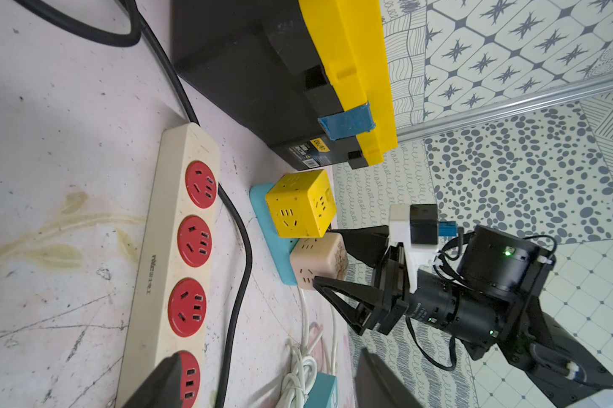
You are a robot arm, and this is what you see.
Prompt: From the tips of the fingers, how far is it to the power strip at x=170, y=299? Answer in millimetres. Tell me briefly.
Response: Estimated at 113mm.

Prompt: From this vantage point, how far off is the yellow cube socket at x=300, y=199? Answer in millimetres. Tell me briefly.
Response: 315mm from the camera.

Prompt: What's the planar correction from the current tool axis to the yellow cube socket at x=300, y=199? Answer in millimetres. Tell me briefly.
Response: You'd move 33mm right and 43mm down.

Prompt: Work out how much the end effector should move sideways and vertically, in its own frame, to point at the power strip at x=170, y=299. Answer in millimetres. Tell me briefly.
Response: Shift 66mm left and 45mm down.

